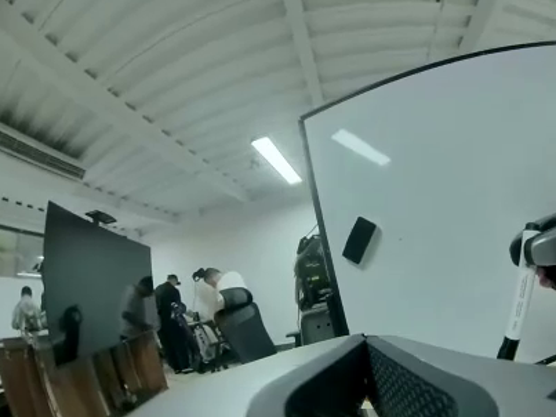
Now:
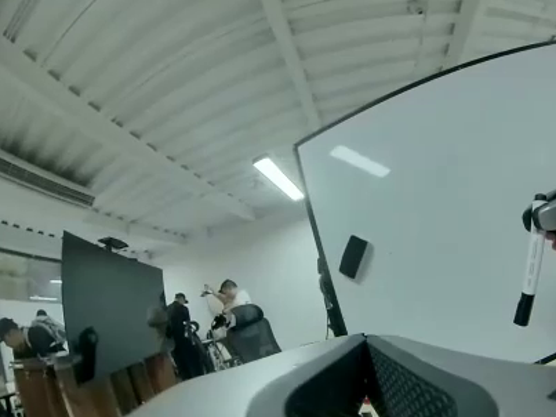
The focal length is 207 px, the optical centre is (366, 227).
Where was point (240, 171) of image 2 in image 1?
[237, 150]
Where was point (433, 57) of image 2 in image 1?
[446, 47]
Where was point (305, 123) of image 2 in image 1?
[309, 103]
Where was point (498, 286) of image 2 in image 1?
[510, 281]
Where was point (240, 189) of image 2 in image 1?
[236, 169]
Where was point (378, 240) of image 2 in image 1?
[387, 225]
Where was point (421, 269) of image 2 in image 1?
[431, 259]
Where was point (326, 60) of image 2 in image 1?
[336, 40]
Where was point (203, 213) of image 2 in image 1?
[196, 191]
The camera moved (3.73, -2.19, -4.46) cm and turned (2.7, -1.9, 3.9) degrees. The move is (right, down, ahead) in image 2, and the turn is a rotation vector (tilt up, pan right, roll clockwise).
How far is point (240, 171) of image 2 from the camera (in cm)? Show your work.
In image 1: (237, 150)
Lens distortion: too large to triangulate
Depth: about 259.9 cm
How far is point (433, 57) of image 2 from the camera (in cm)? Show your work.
In image 1: (446, 47)
Lens distortion: too large to triangulate
Depth: about 173.1 cm
